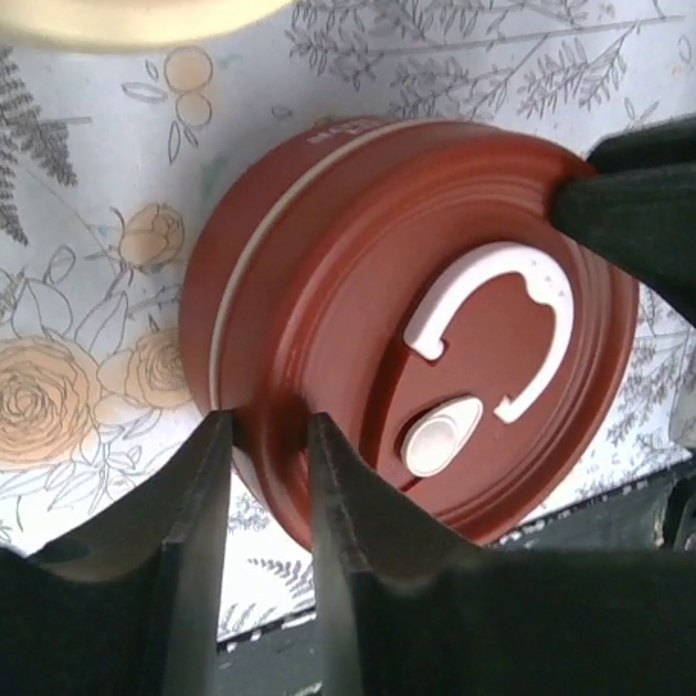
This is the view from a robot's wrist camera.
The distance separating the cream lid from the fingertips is 9.0 cm.
